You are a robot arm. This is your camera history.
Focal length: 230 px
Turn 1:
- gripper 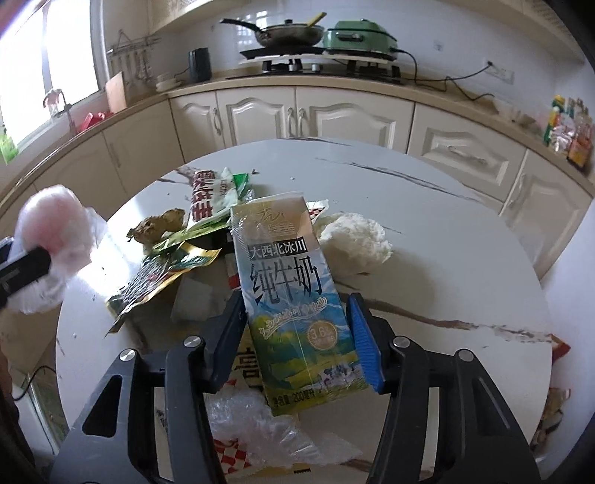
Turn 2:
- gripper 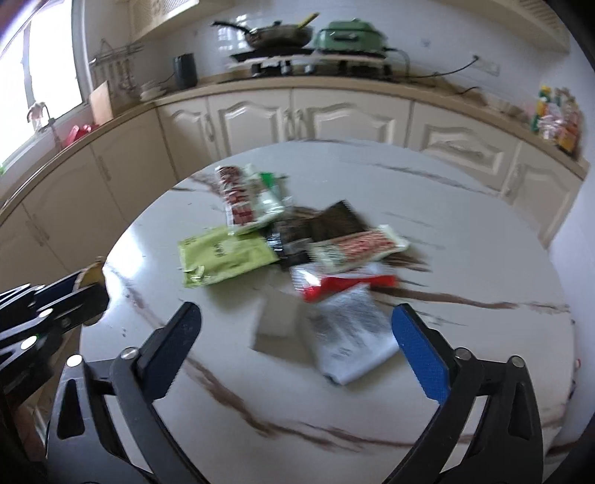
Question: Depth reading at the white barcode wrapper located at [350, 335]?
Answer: 5.5 inches, roughly.

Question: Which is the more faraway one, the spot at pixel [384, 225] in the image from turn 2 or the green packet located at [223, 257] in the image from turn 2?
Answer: Looks like the spot at pixel [384, 225] in the image from turn 2.

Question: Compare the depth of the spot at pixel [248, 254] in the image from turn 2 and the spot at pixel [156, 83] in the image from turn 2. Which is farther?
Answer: The spot at pixel [156, 83] in the image from turn 2, it's more distant.

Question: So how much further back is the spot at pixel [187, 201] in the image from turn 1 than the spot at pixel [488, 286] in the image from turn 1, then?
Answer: The spot at pixel [187, 201] in the image from turn 1 is farther by 4.4 inches.

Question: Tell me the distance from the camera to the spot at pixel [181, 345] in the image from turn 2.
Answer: Close to 3.2 inches.

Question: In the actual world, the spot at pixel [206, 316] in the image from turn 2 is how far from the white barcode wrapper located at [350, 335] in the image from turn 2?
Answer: Around 4.1 inches.

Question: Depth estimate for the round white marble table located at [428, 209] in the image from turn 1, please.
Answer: It's 9.4 inches away.

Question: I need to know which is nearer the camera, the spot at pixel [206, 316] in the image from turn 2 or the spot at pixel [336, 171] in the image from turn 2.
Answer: The nearer one is the spot at pixel [206, 316] in the image from turn 2.

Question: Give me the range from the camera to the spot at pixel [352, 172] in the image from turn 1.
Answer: That's 11.7 inches.

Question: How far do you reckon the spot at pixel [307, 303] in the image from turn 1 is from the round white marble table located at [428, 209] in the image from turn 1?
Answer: Close to 8.4 inches.

